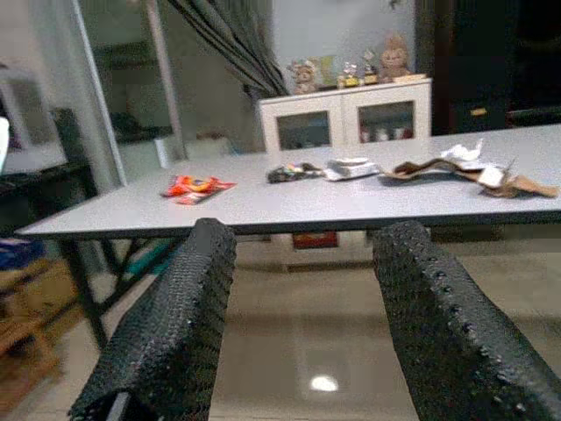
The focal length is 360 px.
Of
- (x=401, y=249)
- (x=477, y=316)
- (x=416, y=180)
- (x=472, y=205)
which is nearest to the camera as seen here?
(x=477, y=316)

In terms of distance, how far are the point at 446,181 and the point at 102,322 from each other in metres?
0.799

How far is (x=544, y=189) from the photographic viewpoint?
49.7cm

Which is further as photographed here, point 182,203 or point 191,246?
point 182,203

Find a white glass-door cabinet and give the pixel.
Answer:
(346, 118)

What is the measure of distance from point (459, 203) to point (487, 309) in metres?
0.520

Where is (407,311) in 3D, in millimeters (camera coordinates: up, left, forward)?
(-24, -30, 81)

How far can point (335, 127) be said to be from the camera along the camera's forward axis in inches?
58.65

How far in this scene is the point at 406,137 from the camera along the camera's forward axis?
1513 millimetres

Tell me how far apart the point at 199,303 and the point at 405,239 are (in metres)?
0.052

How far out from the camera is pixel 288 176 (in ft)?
2.599

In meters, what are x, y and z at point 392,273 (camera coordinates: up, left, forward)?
(-0.017, -0.030, 0.092)

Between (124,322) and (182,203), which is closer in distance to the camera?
(124,322)

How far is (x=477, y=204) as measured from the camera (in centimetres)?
51.4

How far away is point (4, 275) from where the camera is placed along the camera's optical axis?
3.472 feet

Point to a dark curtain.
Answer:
(223, 34)

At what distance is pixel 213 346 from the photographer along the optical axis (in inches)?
2.97

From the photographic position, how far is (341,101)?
4.758ft
